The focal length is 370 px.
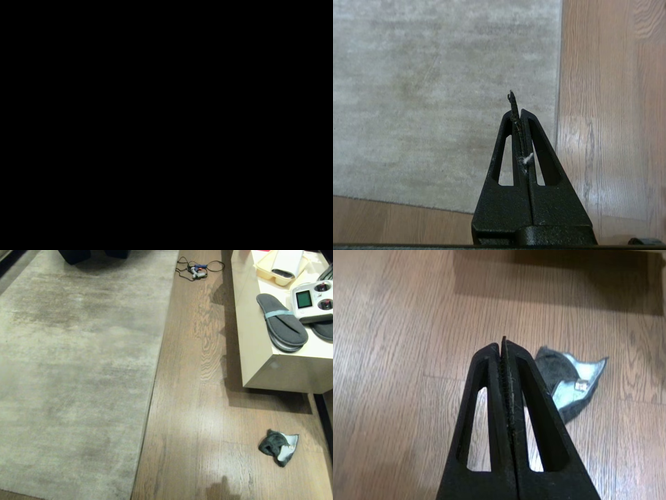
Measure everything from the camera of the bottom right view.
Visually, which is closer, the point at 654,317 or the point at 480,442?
the point at 480,442

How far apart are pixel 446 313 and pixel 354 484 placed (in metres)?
0.369

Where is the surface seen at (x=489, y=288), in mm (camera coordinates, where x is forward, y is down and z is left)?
(764, -182, 25)

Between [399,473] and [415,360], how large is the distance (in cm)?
21.5

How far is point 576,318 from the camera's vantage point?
758 mm

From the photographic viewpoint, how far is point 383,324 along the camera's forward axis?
727mm

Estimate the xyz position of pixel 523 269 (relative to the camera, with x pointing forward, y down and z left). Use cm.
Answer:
(78.2, -22.5, -4.6)

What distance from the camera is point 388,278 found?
0.758 metres

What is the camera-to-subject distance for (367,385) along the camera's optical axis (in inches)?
27.16

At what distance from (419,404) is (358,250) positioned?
37.3cm

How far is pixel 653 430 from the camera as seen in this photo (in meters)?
0.699

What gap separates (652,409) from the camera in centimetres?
71.2

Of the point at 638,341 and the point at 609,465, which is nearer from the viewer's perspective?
the point at 609,465

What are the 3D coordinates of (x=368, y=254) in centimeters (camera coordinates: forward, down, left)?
(77.2, -26.3, 28.9)

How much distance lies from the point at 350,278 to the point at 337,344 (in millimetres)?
150

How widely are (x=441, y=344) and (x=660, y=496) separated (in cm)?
48.3

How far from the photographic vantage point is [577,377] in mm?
683

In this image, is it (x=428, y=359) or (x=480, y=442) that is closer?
(x=480, y=442)

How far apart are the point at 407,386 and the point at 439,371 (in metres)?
0.070

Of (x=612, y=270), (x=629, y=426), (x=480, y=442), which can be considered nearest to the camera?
(x=480, y=442)

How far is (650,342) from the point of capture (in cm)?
75.6

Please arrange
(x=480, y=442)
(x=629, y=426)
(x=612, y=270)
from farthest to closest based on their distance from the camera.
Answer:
(x=612, y=270) > (x=629, y=426) > (x=480, y=442)

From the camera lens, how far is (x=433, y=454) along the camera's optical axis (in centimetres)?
66.2
